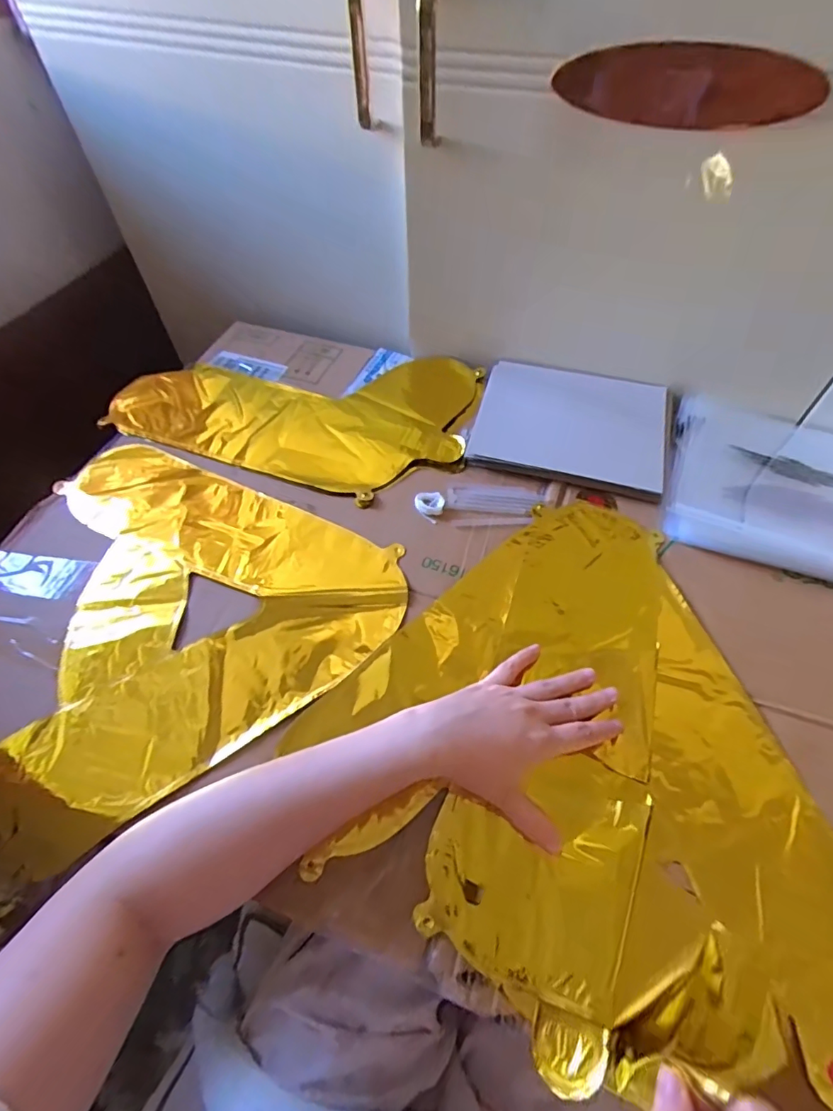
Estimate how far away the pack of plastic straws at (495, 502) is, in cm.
51.1
